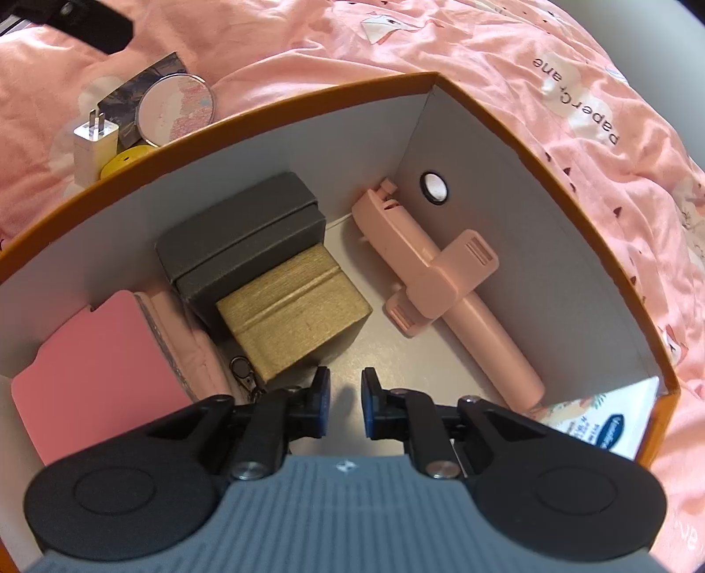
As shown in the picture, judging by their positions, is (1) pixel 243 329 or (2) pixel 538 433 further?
(1) pixel 243 329

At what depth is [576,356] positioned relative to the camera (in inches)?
6.00

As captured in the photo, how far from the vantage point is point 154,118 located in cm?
21.6

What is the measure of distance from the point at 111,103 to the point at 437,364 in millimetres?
340

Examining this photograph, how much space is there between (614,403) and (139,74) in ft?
1.339

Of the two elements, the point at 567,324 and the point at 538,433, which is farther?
the point at 567,324

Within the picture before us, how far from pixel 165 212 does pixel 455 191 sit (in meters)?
0.155

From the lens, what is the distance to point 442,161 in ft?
0.581

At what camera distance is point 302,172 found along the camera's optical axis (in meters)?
0.160

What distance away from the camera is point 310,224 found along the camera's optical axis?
0.144 meters

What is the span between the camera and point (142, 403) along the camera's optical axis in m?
0.118

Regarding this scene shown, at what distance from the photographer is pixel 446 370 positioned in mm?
201

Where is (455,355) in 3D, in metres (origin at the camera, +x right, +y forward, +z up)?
(0.071, 0.206, -0.038)

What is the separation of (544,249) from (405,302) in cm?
9.0

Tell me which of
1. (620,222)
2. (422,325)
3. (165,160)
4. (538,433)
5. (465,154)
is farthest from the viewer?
(620,222)

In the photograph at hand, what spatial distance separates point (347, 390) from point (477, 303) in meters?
0.095

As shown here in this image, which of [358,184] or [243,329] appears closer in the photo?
[243,329]

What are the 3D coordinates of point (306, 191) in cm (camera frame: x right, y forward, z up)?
(-1.8, 14.7, 4.9)

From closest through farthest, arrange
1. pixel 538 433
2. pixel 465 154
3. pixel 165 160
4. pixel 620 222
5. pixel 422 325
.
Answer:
pixel 538 433 < pixel 165 160 < pixel 465 154 < pixel 422 325 < pixel 620 222

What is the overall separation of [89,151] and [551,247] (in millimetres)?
321

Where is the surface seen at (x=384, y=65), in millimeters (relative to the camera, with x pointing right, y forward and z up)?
(36, 257, 220)

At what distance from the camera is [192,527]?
0.038 metres

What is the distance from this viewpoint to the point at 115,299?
127 millimetres
